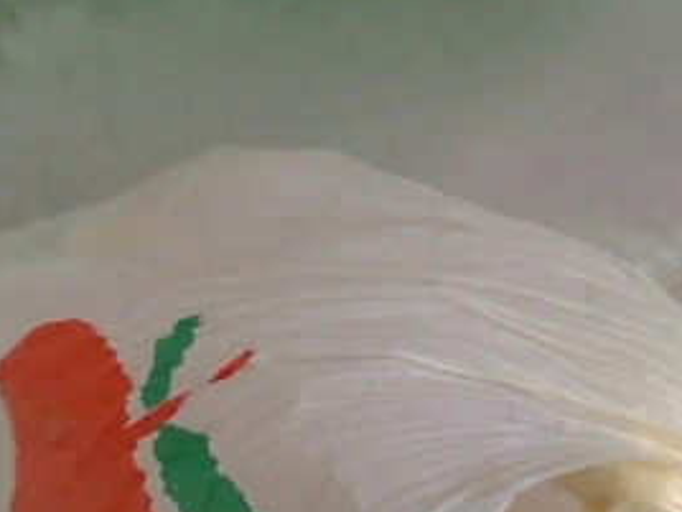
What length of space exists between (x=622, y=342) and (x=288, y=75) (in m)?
0.362

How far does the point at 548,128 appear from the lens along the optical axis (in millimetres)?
460

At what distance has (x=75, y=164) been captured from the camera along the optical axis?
0.435m

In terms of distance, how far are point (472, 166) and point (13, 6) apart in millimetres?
218

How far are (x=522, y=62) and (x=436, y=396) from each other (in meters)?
0.382

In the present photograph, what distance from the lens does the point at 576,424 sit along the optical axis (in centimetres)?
11.0

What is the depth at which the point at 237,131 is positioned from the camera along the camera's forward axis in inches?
17.60

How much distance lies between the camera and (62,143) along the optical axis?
43.9cm

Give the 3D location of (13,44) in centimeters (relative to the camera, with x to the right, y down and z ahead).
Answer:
(-14.3, -9.3, 45.8)

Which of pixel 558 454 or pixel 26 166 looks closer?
pixel 558 454

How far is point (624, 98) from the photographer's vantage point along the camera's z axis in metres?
0.470

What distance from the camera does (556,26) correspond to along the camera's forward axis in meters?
0.484

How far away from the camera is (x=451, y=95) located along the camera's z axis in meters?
0.463

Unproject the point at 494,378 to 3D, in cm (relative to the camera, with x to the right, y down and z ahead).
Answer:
(1.8, 1.4, 11.5)

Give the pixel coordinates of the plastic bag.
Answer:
[367,370]

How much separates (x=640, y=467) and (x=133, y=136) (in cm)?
36.5
